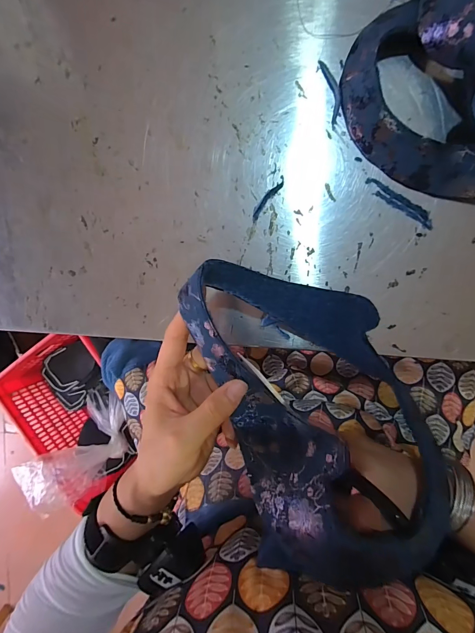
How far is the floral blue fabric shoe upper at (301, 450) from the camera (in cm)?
23.5
